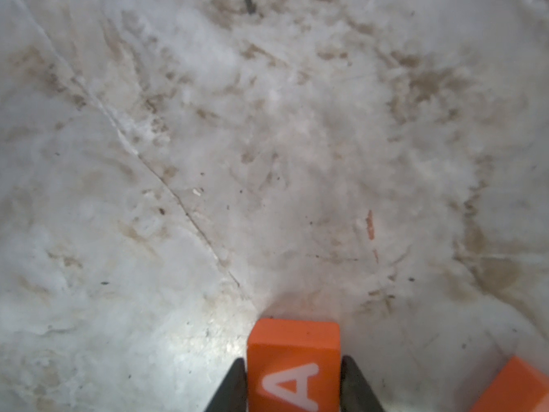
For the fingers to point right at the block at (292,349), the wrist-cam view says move up.
